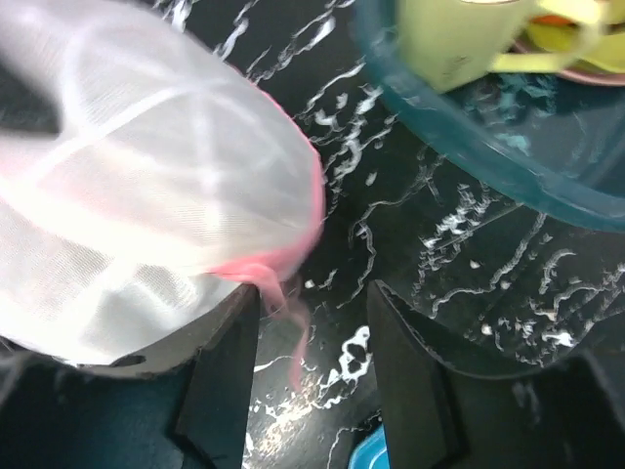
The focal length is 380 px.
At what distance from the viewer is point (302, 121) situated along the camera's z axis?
31.0cm

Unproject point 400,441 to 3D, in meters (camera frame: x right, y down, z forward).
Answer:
(0.020, 0.049, 0.091)

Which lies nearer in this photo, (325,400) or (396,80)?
(396,80)

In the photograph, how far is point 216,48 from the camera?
322 mm

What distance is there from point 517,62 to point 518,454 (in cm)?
27.4

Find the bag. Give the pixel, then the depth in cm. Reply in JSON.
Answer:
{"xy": [147, 186], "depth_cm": 13.9}

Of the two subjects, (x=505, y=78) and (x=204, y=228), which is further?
(x=505, y=78)

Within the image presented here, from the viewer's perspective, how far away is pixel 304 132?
0.308m

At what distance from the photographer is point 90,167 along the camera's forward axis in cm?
13.5

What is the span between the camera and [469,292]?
28.7cm

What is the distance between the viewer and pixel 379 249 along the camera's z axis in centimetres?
29.4

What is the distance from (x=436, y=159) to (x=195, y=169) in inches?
8.31

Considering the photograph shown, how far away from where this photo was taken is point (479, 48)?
230 mm

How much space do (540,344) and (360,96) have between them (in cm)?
23.5

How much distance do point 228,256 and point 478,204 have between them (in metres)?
0.219

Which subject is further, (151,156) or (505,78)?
(505,78)

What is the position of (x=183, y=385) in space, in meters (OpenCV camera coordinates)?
(-0.022, 0.025, 0.064)

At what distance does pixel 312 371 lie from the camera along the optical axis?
28.6cm
